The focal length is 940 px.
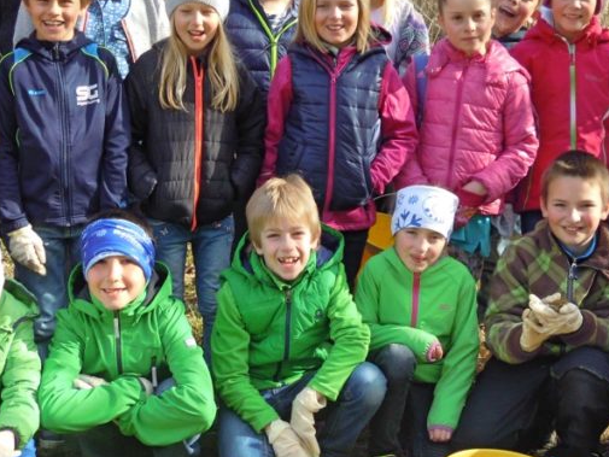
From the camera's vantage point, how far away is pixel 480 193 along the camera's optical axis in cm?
399

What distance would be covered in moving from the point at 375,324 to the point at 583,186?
0.94 meters

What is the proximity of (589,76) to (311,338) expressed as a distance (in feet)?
5.67

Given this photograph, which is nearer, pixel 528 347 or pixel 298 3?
pixel 528 347

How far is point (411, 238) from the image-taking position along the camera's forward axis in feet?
11.8

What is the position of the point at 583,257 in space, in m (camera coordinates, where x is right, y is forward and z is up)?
(1.05, 3.59, -0.11)

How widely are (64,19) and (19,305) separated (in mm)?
1126

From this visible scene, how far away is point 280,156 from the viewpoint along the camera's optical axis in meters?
3.98

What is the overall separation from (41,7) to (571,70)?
227 centimetres

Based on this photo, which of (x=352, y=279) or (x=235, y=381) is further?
(x=352, y=279)

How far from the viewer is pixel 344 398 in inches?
138

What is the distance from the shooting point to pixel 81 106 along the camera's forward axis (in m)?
3.65

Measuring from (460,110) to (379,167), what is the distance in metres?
0.43

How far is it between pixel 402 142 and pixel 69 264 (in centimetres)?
150

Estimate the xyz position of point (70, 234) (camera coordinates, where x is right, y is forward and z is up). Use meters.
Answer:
(-0.96, 3.78, -0.02)

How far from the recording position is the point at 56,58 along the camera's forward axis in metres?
3.63

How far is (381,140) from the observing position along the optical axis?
158 inches

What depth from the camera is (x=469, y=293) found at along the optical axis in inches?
144

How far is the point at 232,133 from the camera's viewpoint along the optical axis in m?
3.89

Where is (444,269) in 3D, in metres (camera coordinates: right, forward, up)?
(0.54, 3.68, -0.16)
